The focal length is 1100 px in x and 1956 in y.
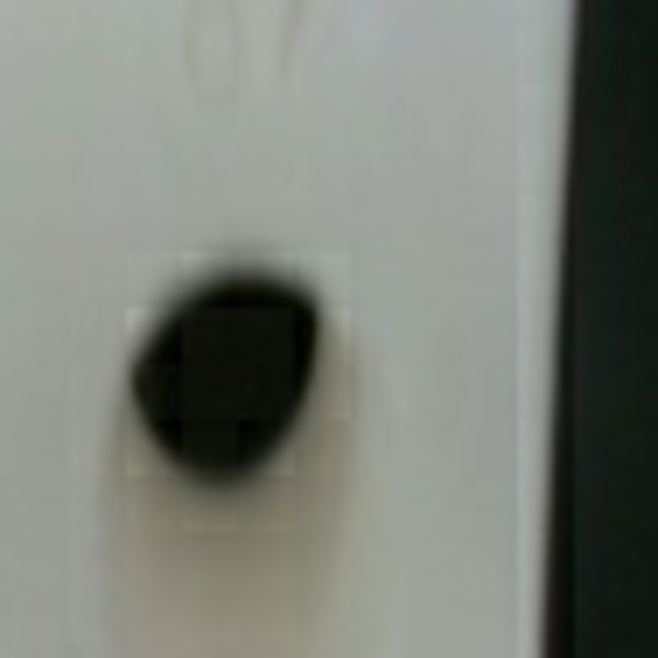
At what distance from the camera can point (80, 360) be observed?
56mm

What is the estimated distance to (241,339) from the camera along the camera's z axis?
0.086m

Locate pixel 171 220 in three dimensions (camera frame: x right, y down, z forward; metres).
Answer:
(-0.008, -0.003, 0.056)

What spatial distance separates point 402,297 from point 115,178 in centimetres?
1.5

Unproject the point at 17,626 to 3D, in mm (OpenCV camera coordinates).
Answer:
(-16, 9, 57)

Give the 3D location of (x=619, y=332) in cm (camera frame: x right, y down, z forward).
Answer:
(2.3, 0.0, 9.2)

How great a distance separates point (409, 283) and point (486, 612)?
0.036ft

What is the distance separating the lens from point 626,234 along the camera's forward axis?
0.298ft

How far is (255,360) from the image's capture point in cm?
8.6

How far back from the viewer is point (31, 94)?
0.054 meters

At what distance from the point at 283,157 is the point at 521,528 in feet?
0.056

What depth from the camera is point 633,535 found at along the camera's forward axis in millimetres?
94

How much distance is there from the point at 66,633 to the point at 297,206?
0.018 metres

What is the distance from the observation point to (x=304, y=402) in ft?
0.284

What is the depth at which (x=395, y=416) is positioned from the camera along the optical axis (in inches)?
2.32

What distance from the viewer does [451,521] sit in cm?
6.0

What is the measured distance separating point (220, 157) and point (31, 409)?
1.2cm
